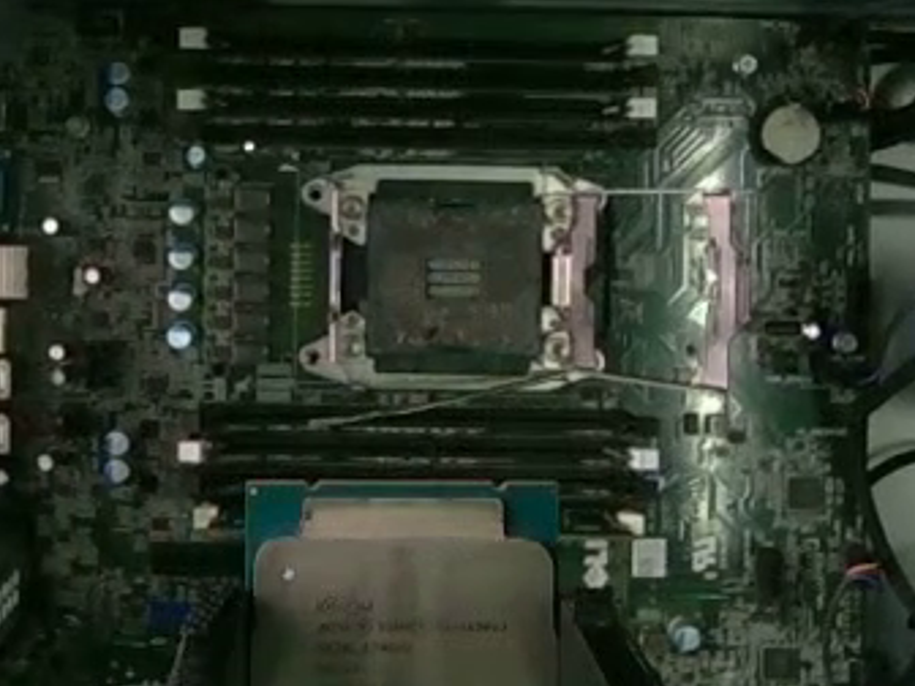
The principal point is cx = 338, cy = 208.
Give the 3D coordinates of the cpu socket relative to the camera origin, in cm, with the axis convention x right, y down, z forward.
4.1, 1.8, 36.6
